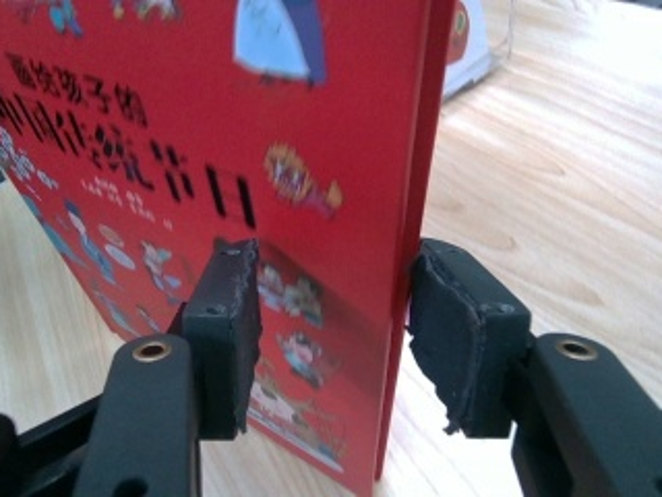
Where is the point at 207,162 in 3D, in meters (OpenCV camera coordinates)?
(-0.026, -0.018, 0.094)

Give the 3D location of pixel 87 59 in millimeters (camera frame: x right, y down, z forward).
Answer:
(-53, -41, 94)

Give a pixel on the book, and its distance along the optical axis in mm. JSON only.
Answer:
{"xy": [203, 156], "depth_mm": 93}

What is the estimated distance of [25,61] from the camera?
12.9cm

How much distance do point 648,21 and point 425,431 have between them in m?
0.365

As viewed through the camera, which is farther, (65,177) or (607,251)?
(607,251)

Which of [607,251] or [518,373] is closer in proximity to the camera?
[518,373]

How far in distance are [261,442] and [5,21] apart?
0.659 ft

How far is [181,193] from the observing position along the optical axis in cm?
11.4

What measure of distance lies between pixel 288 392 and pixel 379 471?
56mm

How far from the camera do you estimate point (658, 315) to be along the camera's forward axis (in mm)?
225

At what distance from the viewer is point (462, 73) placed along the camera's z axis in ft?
1.126

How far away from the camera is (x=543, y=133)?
315mm

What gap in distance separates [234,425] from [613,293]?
22.7cm

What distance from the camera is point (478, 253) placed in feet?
0.872

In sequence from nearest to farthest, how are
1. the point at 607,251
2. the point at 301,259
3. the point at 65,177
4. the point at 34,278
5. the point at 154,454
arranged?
the point at 154,454 < the point at 301,259 < the point at 65,177 < the point at 607,251 < the point at 34,278

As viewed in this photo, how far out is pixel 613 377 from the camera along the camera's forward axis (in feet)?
0.209

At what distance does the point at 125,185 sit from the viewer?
13.9 centimetres
